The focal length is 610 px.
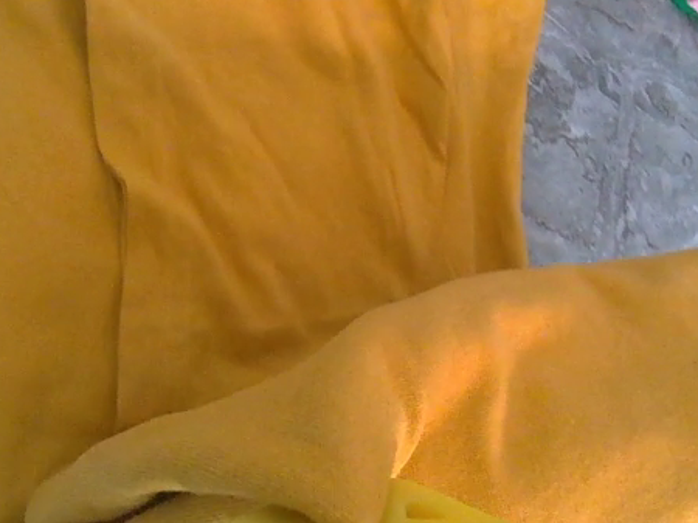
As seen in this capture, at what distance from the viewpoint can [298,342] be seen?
22.6 centimetres

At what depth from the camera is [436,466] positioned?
124mm

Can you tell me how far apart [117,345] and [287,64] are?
12.3 cm

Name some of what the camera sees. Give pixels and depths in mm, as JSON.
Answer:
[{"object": "flat shirt", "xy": [242, 148], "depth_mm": 223}]

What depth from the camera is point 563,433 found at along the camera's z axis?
0.136 meters

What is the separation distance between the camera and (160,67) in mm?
210

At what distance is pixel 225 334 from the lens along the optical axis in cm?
21.1

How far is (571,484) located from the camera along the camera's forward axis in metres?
0.131

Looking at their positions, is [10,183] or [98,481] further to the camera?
[10,183]

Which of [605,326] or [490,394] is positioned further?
[605,326]

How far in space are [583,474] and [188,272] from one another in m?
0.137

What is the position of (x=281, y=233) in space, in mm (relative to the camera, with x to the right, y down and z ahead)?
(-25, -10, 227)

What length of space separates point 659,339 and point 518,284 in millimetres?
44

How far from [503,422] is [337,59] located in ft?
0.548

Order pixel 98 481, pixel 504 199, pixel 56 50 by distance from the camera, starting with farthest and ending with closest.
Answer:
1. pixel 504 199
2. pixel 56 50
3. pixel 98 481

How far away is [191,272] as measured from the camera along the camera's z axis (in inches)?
8.13

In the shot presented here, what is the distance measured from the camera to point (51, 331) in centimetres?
18.6

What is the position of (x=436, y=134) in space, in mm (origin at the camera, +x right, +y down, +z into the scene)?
(39, -56, 272)
